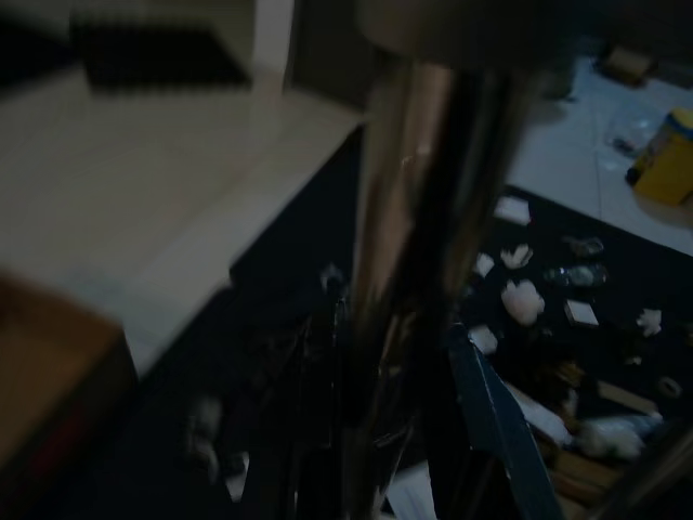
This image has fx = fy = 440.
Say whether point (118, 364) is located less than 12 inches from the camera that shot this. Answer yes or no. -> No
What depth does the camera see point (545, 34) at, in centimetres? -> ~6.3 centimetres
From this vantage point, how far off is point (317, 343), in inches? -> ~3.2 inches
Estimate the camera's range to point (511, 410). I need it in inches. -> ~2.9 inches
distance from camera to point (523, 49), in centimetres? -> ~6.6 centimetres
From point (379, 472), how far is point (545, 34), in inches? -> ~3.7 inches
